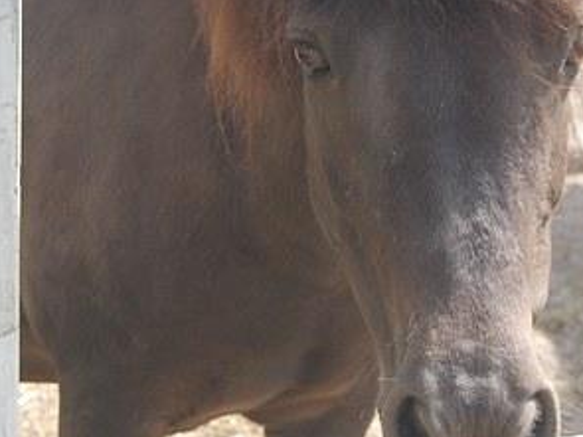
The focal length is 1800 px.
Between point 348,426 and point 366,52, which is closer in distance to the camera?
point 366,52

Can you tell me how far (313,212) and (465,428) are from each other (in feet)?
2.40

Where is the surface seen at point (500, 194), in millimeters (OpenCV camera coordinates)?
(253, -29, 2163)

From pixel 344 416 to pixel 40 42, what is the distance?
86 cm

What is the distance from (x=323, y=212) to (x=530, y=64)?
41 centimetres

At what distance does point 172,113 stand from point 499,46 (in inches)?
31.4

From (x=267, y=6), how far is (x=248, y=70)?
0.13 m

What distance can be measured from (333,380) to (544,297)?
721 mm

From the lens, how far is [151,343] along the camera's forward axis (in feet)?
9.55

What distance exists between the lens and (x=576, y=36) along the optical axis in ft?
7.64

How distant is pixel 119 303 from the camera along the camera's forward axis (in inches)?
115

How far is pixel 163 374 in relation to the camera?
2.94m

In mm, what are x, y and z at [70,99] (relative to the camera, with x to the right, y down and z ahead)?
(-375, -201, 3069)

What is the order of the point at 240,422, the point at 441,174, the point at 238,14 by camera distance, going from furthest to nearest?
the point at 240,422
the point at 238,14
the point at 441,174

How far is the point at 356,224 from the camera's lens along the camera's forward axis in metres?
2.36

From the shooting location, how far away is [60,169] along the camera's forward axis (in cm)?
305

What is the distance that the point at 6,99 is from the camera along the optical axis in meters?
2.29

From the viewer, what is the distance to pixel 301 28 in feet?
7.62

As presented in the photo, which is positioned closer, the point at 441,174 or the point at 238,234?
the point at 441,174

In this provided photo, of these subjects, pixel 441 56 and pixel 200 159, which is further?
pixel 200 159

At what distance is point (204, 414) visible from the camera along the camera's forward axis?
10.0 feet

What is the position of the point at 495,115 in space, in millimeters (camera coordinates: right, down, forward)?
(249, -126, 2190)

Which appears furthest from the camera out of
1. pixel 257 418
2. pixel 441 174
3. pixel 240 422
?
pixel 240 422
